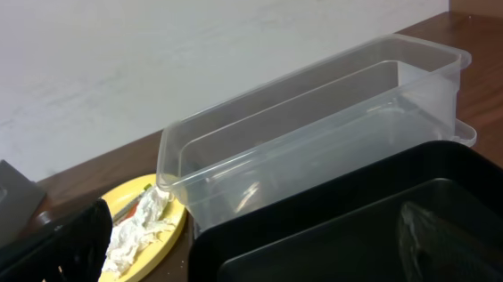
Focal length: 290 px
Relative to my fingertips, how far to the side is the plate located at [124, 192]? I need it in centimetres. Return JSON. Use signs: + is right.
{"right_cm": -19.2}
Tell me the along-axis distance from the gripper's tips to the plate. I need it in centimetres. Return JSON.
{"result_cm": 27.9}
